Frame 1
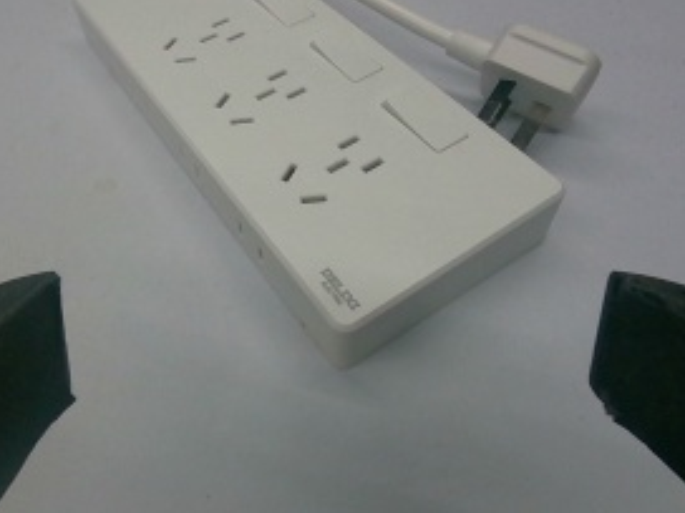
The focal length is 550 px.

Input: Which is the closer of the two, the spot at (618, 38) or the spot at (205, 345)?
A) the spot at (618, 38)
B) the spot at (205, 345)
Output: B
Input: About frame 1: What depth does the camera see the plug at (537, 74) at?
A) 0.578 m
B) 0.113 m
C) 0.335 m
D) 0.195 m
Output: D
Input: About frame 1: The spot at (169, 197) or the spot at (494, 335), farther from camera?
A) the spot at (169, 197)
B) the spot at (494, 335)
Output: A
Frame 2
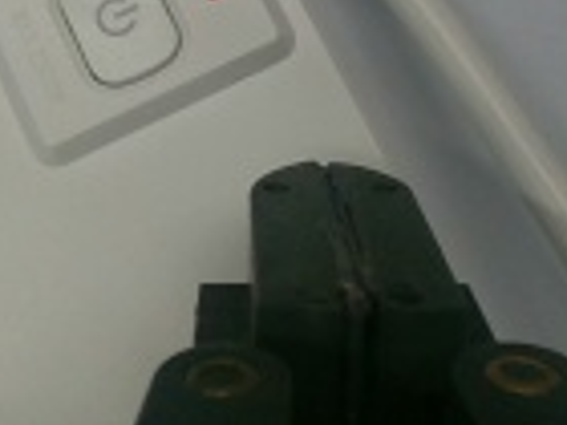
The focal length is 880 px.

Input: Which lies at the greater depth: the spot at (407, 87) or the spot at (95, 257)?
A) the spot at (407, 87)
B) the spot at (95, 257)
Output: A
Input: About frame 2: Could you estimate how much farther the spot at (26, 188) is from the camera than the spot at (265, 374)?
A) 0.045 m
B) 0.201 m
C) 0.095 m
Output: A
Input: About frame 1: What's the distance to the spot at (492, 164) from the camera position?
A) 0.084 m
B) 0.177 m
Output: B
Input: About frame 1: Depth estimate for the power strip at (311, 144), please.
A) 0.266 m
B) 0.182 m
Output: B
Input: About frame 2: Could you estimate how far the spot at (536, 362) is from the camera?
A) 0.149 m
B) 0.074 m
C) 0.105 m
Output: B
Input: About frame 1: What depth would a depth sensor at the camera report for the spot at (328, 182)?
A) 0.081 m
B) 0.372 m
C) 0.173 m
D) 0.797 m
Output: C
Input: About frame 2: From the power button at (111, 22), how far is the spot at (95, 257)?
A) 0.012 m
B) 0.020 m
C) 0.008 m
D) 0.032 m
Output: D
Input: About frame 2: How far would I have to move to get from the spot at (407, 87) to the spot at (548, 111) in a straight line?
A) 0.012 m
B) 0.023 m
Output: B
